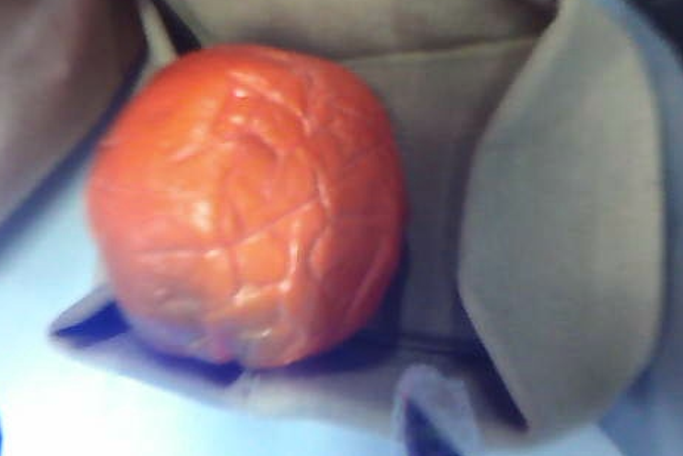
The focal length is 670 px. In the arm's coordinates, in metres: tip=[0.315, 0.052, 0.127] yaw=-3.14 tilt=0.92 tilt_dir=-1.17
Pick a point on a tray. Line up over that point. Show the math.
Tray: at (574, 188)
Where the gripper would land: (340, 380)
Error right in the picture ≈ 0.049 m
Error up in the picture ≈ 0.043 m
Picture right, in the arm's axes = (cos(yaw), sin(yaw)) = (cos(-3.14), sin(-3.14)) = (-1.000, -0.002)
Picture up, in the arm's axes = (-sin(yaw), cos(yaw)) = (0.002, -1.000)
Move = error right × picture right + error up × picture up = 0.049 × (-1.000, -0.002) + 0.043 × (0.002, -1.000) = (-0.049, -0.043) m
New position = tip + move = (0.315, 0.052) + (-0.049, -0.043) = (0.266, 0.009) m
Length of the move = √((-0.049)² + (-0.043)²) = 0.065 m
Lined up to begin with (within 0.02 m)? 0.065 ≥ 0.02, so no
